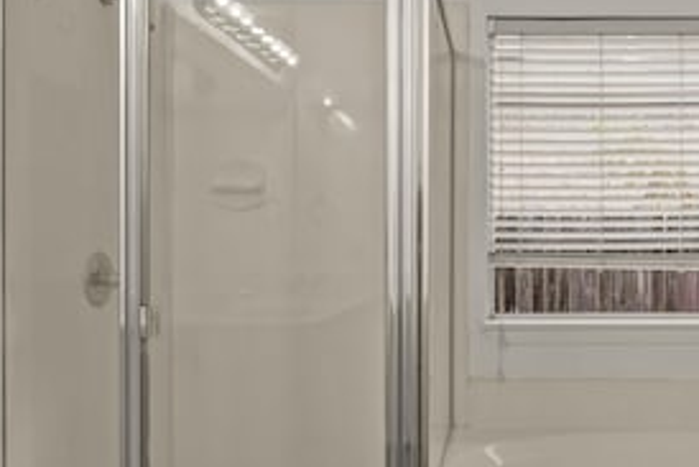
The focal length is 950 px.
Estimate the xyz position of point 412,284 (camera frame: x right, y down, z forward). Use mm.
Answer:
(142, 113, 2106)

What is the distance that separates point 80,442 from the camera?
2.27m

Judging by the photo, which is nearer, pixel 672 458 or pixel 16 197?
pixel 16 197

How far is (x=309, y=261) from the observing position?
84.3 inches

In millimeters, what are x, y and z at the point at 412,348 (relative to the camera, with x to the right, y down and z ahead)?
(143, 256, 2109)

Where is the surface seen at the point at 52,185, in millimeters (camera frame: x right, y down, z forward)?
(-650, -107, 2259)

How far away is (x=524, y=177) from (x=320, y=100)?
118 centimetres

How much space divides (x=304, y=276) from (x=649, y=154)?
4.80 feet

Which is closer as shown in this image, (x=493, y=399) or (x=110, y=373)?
(x=110, y=373)

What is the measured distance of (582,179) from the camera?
309cm

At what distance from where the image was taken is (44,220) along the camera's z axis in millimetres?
2258

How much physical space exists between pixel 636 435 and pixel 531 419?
353mm

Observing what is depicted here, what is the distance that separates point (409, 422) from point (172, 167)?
77 centimetres

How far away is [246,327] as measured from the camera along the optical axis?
85.3 inches

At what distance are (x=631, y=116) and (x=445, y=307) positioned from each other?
89 cm

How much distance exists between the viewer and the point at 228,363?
218 cm

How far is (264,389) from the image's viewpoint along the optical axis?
2170 mm

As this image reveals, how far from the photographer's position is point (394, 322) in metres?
2.11

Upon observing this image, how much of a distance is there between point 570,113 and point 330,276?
1319 millimetres

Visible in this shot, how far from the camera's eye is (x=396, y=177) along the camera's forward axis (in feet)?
6.92

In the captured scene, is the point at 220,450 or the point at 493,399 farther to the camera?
the point at 493,399
